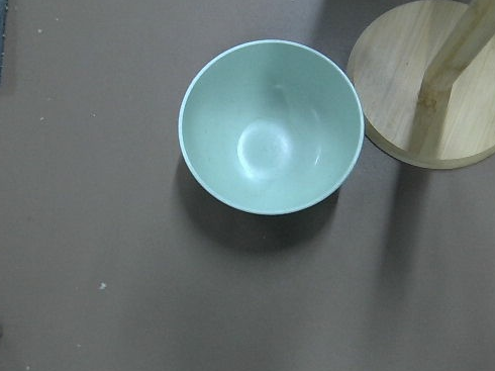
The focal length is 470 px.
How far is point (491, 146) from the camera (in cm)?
37.3
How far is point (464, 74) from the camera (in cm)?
38.4
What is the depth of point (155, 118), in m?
0.40
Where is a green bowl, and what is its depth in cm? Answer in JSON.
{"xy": [272, 127], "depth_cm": 38.5}
